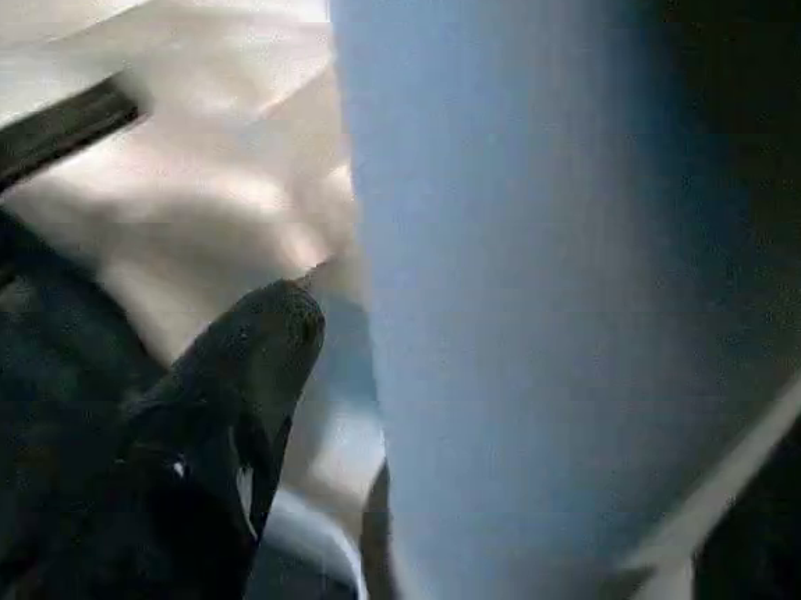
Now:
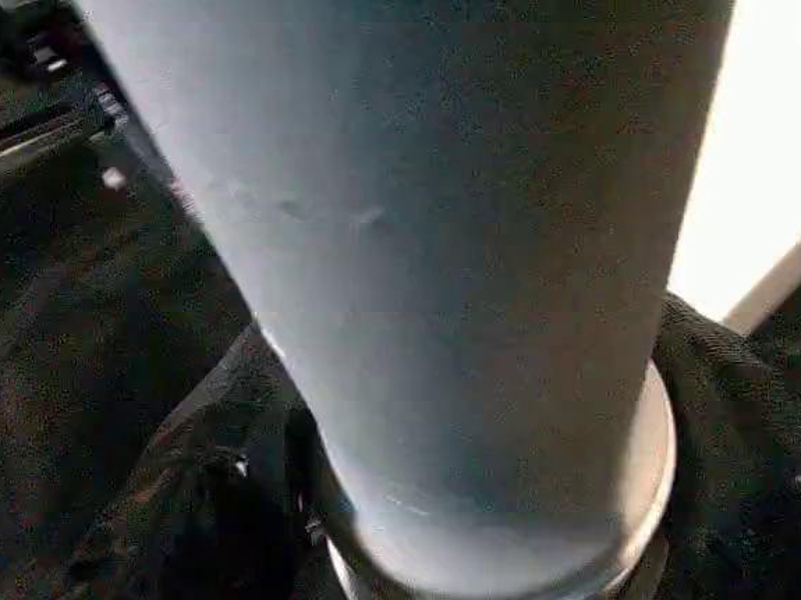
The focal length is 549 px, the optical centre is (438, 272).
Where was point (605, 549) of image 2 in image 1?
out of view
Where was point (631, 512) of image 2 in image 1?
out of view
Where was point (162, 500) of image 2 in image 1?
on the gripper
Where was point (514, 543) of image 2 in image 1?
out of view
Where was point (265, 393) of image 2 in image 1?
on the gripper
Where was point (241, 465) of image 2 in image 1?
on the gripper
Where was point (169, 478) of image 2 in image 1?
on the gripper
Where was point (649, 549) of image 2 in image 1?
out of view
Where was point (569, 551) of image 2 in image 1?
out of view
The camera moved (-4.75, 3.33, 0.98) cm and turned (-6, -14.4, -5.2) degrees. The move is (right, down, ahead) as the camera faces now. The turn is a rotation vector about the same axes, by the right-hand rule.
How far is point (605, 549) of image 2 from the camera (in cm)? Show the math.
Match in image 1: out of view, so can't triangulate
Depth by eye ≈ 7.4 cm
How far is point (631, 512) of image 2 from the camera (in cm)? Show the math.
Match in image 1: out of view, so can't triangulate
Depth by eye ≈ 7.3 cm
